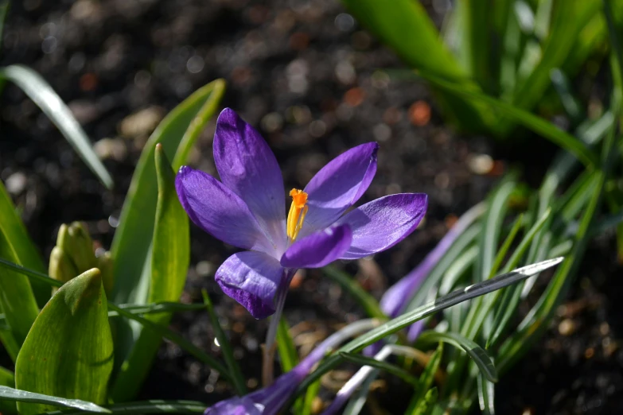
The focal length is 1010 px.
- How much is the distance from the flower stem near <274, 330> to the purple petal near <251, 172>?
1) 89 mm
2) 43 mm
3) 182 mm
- 2)
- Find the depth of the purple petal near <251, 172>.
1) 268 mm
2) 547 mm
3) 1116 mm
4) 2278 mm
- 1)
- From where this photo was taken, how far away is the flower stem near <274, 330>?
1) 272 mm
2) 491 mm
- 1)
